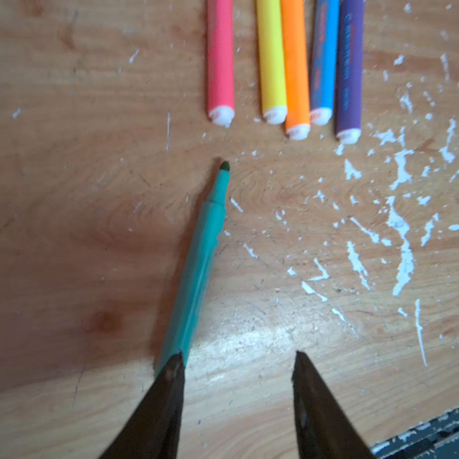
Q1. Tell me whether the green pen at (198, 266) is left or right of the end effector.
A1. left

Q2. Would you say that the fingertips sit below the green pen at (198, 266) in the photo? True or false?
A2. true

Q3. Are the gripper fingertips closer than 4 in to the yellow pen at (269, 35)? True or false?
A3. false

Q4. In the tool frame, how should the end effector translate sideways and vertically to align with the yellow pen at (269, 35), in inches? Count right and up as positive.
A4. 1.0, 4.4

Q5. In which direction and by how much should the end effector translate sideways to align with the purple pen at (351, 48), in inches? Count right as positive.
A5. 3.3

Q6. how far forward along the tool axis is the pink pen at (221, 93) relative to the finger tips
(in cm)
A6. 10.4

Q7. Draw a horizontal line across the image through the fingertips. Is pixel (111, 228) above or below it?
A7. above

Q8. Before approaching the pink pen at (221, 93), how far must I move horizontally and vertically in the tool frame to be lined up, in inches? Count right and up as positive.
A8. -0.2, 3.2

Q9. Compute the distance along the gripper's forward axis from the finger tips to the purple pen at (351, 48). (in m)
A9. 0.149

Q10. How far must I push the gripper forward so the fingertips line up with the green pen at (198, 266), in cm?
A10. 5.5

